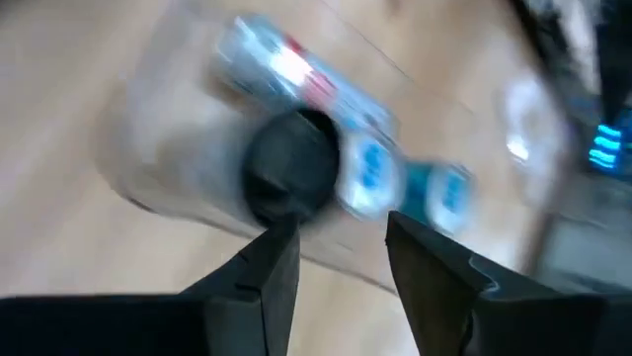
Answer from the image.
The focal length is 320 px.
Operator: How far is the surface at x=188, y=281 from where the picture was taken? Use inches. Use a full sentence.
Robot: The surface at x=188, y=281 appears at a camera distance of 10 in.
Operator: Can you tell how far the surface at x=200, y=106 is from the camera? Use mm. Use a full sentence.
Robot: The camera sees the surface at x=200, y=106 at a depth of 262 mm.
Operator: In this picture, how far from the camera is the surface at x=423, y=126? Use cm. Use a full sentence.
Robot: The camera is separated from the surface at x=423, y=126 by 41 cm.
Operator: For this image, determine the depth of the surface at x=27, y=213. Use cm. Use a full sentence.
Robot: Measured from the camera, the surface at x=27, y=213 is 21 cm away.
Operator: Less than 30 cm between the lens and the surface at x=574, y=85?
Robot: No.
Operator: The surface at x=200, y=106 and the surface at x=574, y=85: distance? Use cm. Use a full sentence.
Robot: The 3D distance between the surface at x=200, y=106 and the surface at x=574, y=85 comes to 66 cm.
